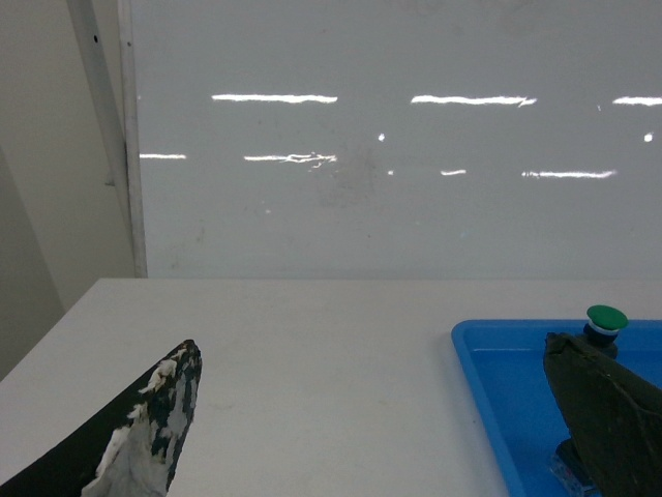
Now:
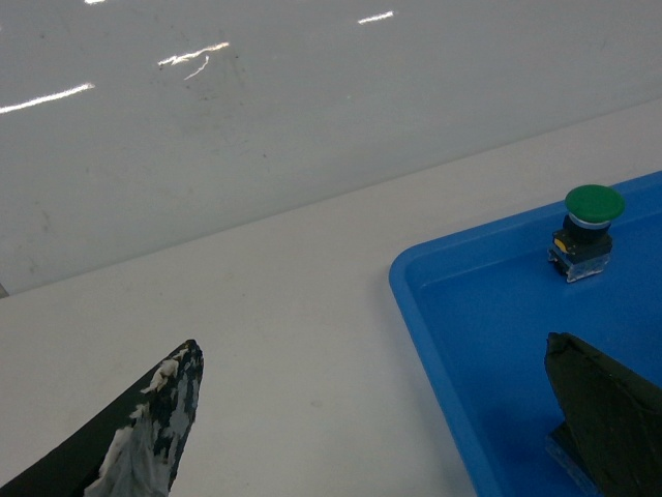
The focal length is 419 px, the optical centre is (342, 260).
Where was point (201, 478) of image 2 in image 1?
[290, 428]
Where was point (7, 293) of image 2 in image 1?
[147, 276]
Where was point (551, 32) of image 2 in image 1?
[593, 210]
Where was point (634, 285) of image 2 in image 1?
hidden
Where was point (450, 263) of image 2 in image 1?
[496, 339]
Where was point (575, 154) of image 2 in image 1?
[599, 297]
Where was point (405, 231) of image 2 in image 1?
[463, 314]
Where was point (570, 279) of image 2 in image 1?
hidden
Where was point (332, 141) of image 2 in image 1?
[419, 239]
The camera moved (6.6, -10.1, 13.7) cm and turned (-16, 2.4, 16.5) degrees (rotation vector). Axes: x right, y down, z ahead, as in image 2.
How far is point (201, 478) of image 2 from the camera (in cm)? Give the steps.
Same point in image 1: (290, 428)
Lens distortion: small
With the camera's turn undone = (290, 428) rotated by (16, -2.4, -16.5) degrees = (307, 314)
Disparity in y = 314 - 478 = -164 px
Pixels from centre = 314 - 260 = 54 px
Depth = (focal length × move down - pixels from centre × move ahead) / disparity = (419 × (-10.1) - 54 × 13.7) / (-164) = (-4231.9 - 739.8) / (-164) = -4971.7 / (-164) = 30.3 cm
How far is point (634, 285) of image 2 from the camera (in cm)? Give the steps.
Same point in image 1: hidden, so can't triangulate
Depth ≈ 33.5 cm
